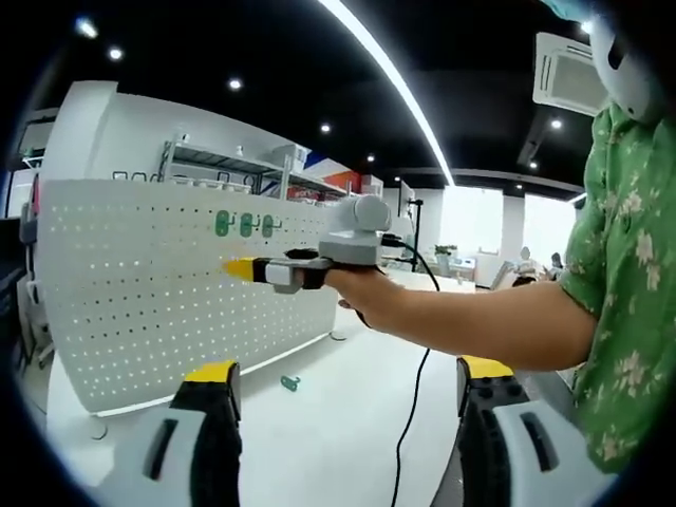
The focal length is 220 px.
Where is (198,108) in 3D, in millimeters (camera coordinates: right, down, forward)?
(-1894, -1937, 1893)

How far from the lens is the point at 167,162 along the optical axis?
1364mm

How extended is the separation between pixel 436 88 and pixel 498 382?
3.111 m

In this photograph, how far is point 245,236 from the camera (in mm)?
382

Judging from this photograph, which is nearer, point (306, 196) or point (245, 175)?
point (245, 175)

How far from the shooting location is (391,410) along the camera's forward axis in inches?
13.60

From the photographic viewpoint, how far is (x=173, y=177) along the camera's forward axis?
5.013 ft

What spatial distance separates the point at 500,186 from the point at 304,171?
4.836 meters

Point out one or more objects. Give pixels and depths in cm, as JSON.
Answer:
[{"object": "small green hook", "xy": [287, 382], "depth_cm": 38.7}, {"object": "tabletop", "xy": [338, 433], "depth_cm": 28.3}]

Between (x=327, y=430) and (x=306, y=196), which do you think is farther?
(x=306, y=196)

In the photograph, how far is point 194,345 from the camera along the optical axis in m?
0.308

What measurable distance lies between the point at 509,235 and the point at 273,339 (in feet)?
19.945

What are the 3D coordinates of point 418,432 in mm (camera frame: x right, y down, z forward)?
(126, 298, 282)

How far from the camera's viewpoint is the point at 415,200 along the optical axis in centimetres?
225.0

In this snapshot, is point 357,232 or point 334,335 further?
point 334,335

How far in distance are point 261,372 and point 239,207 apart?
349 mm

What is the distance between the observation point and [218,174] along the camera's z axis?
2409 millimetres

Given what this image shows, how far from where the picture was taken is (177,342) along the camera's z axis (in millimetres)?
279
